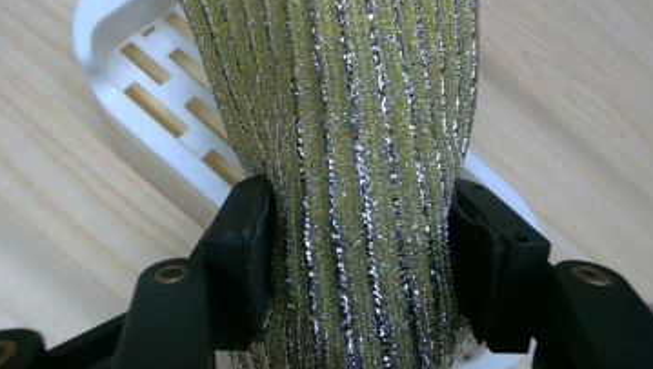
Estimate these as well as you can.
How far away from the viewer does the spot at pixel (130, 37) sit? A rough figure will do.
Its depth is about 12 cm.
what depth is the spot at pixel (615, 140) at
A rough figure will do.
Roughly 18 cm.
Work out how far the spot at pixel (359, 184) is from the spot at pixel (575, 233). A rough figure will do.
13 cm
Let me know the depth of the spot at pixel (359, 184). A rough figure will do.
That's 8 cm.
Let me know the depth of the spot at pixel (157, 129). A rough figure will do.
12 cm.
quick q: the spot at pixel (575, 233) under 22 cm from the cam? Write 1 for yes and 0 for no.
1
